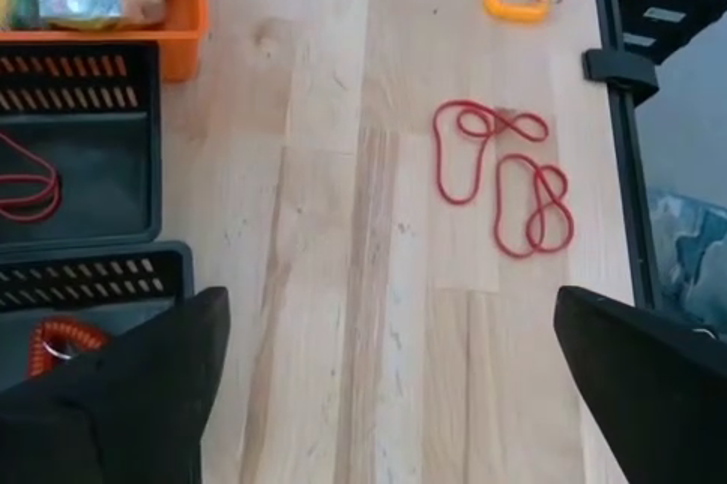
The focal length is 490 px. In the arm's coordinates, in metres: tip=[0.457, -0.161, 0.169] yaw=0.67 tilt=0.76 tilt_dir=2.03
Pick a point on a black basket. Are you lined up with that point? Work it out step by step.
Black basket: at (66, 95)
Spot straight below the gripper: (305, 370)
Gap right in the image ≈ -0.143 m
Gap up in the image ≈ 0.145 m
Image right, in the arm's axes = (cos(yaw), sin(yaw)) = (cos(0.67), sin(0.67)) = (0.784, 0.621)
Image up, in the arm's axes = (-sin(yaw), cos(yaw)) = (-0.621, 0.784)
Move = gap right * image right + gap up * image up = -0.143 * (0.784, 0.621) + 0.145 * (-0.621, 0.784) = (-0.202, 0.025) m
Goal = tip + move = (0.457, -0.161) + (-0.202, 0.025) = (0.255, -0.136) m
Distance to move = sqrt((-0.202)^2 + 0.025^2) = 0.204 m
Lined up (within 0.02 m)? 0.204 >= 0.02, so no
